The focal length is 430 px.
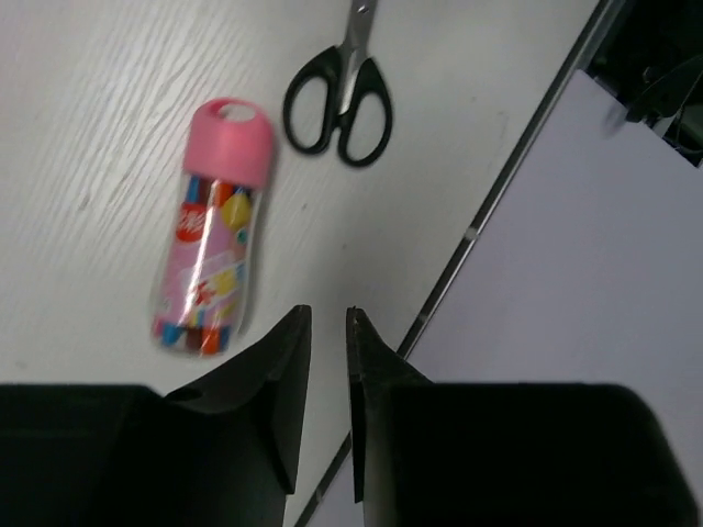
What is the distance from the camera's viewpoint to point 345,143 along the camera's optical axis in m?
0.25

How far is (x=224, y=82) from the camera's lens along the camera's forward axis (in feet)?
0.78

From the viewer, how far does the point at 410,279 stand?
28.4cm

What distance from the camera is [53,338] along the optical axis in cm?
24.7

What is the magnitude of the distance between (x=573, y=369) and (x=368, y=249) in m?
0.19

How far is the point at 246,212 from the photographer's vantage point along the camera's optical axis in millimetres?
221

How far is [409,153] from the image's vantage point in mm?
265

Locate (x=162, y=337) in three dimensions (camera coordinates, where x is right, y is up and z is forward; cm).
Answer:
(-9.3, -3.6, 22.1)

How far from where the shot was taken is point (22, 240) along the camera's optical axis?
233 mm

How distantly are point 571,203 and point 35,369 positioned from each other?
354 mm

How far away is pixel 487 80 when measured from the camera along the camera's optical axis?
0.870 feet

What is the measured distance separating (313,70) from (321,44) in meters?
0.02

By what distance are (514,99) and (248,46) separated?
16.5 centimetres

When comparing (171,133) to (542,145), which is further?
(542,145)

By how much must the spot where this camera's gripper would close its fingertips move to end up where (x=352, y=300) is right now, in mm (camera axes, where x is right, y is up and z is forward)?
(11, -4, 129)

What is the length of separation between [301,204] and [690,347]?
33.1 cm

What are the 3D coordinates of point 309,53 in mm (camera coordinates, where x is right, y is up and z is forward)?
(-19, 121, 242)

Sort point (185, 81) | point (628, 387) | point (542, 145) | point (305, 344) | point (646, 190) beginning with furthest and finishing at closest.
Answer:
1. point (628, 387)
2. point (646, 190)
3. point (542, 145)
4. point (185, 81)
5. point (305, 344)

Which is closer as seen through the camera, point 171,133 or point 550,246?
point 171,133

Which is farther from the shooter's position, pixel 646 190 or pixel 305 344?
pixel 646 190

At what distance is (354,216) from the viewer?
0.27 meters

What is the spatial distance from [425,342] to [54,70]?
0.27 m

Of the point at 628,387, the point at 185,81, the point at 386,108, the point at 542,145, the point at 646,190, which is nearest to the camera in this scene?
the point at 185,81

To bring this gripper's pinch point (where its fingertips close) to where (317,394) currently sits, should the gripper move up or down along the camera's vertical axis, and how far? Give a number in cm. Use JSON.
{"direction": "down", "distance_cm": 6.8}

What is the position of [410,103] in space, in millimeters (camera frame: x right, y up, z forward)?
(40, 99, 259)

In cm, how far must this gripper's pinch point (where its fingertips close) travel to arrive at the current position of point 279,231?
12.2

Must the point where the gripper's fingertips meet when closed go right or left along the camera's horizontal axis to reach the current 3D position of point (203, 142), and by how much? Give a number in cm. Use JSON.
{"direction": "left", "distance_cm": 6.2}
